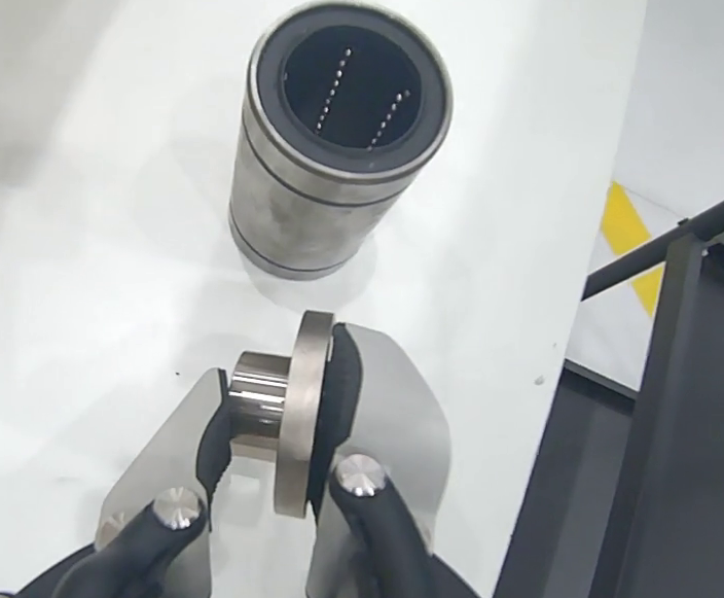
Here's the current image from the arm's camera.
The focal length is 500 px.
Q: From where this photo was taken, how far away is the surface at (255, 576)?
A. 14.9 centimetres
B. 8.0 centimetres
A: A.
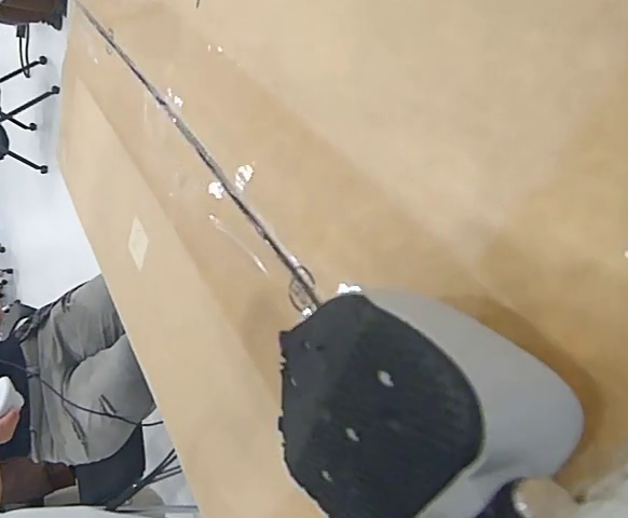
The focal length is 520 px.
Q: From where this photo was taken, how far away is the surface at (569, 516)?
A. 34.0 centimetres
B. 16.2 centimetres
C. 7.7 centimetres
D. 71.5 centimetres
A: C.
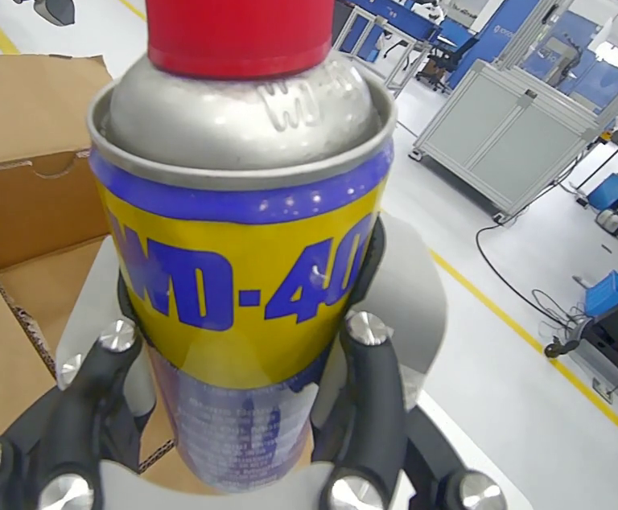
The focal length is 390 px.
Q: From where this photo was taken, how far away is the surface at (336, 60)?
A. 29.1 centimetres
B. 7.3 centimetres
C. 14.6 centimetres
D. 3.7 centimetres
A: B.
